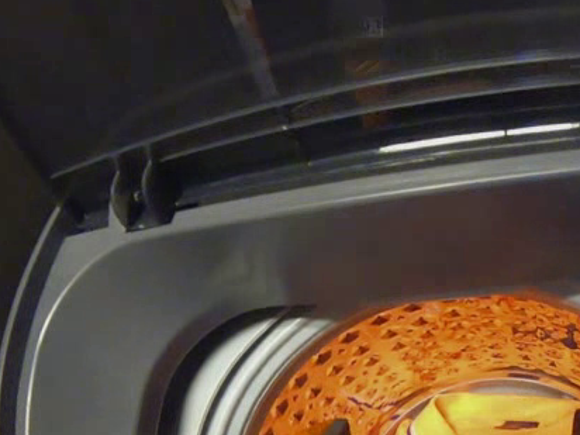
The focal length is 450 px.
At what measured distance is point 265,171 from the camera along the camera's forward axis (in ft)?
0.736

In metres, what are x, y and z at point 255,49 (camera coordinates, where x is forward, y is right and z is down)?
(0.186, -0.020, -0.082)

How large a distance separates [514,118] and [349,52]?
79 millimetres

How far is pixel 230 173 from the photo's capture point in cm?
23.1

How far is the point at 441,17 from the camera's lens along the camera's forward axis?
15.7 cm

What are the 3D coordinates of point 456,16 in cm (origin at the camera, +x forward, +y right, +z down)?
(15.4, 5.8, -9.3)

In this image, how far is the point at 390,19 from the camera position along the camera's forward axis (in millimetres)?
163

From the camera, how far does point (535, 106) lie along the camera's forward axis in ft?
0.561

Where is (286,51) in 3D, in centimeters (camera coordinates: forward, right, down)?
(18.4, -0.7, -8.0)

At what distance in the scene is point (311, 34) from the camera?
0.176 m

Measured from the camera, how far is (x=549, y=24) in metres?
0.144

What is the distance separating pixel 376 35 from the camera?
17.0 cm

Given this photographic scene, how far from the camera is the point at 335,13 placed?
16.8cm
